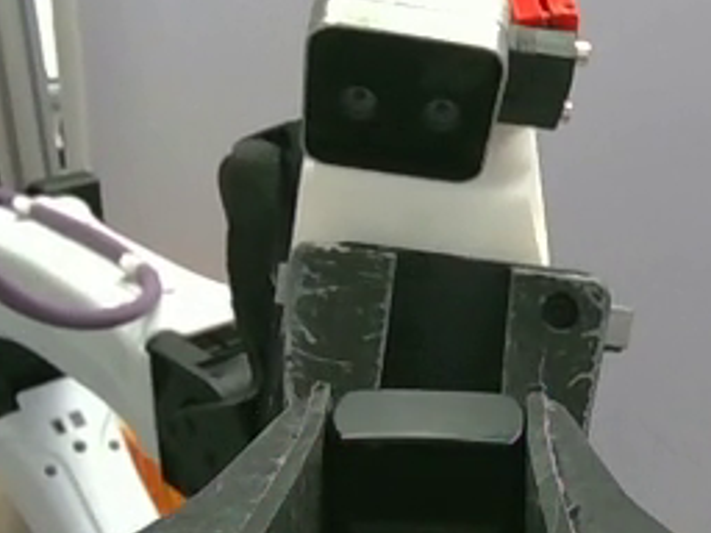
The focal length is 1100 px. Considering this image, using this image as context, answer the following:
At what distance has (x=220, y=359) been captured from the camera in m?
0.384

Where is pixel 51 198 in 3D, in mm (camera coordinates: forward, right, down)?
(541, -144, -32)

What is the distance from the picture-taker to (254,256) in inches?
13.29

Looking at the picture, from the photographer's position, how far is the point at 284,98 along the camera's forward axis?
0.768 meters

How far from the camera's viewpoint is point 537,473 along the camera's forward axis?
0.369 feet

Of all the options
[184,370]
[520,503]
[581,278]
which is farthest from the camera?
[184,370]

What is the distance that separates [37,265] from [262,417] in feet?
0.555

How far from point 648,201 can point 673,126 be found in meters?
0.051

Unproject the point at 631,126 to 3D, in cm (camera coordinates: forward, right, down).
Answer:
(67.4, 17.3, -8.8)

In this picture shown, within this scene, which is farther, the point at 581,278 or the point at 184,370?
the point at 184,370

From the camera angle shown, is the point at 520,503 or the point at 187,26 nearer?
the point at 520,503

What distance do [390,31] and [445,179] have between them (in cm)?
4.1

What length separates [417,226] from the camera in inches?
9.87

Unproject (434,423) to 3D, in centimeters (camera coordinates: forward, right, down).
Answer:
(13.5, 1.0, 1.9)

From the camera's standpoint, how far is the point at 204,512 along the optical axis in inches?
4.05

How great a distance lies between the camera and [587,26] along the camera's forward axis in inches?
26.41

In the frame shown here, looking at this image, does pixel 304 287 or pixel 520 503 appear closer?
pixel 520 503

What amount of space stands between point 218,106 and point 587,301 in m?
0.598

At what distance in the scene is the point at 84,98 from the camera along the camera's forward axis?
0.830 meters

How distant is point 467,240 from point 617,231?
0.469 m

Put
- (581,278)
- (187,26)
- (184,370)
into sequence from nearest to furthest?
(581,278)
(184,370)
(187,26)

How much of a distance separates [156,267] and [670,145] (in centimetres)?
35.2

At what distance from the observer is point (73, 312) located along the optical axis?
0.427m
